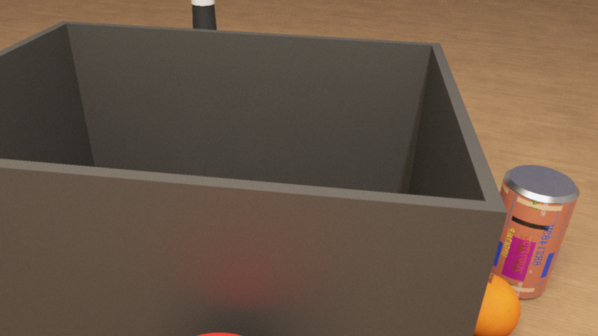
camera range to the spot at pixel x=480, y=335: 17.6 in
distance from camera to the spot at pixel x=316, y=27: 55.0 in
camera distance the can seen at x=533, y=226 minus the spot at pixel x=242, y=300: 6.2 in
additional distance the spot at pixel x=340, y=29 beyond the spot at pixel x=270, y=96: 32.4 in
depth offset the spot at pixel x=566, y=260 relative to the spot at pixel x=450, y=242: 11.8 in
